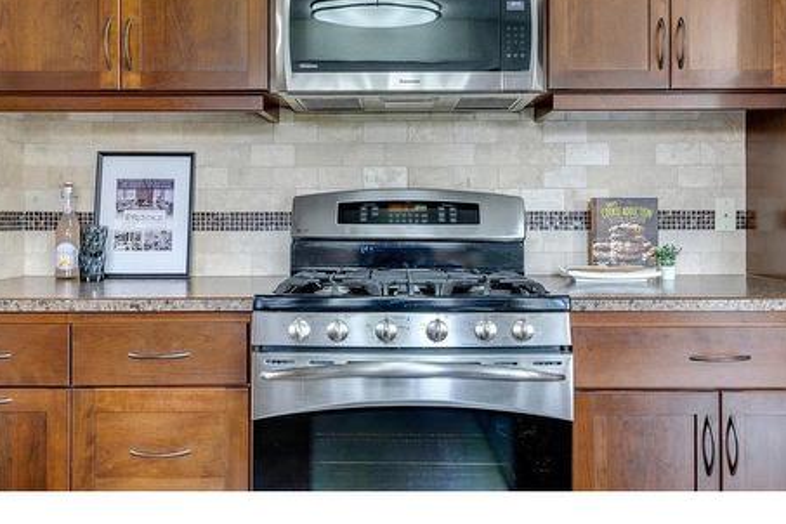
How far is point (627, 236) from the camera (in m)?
2.570
